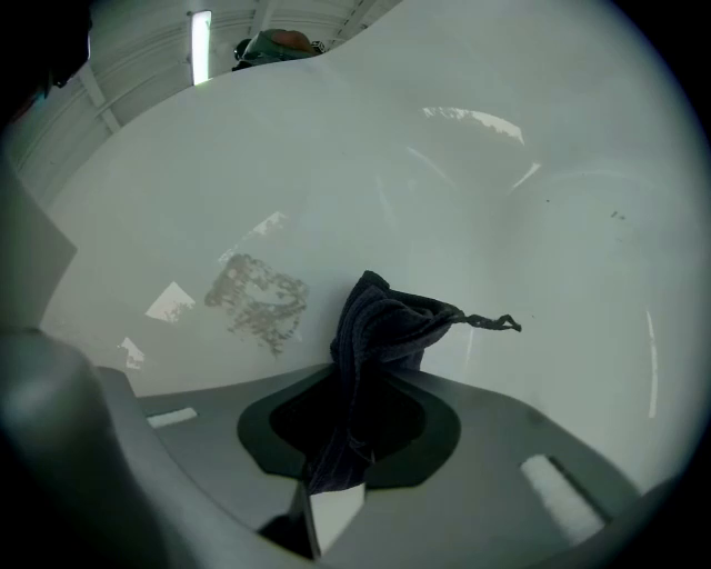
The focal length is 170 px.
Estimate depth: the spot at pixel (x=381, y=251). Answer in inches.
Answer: 6 inches
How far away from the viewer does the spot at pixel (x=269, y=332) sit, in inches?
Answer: 4 inches
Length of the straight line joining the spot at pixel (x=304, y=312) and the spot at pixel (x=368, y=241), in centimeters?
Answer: 8 centimeters
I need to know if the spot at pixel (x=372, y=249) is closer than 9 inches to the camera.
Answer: yes
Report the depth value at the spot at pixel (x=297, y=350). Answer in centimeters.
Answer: 11 centimeters
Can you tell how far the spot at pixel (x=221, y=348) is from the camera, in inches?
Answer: 4 inches
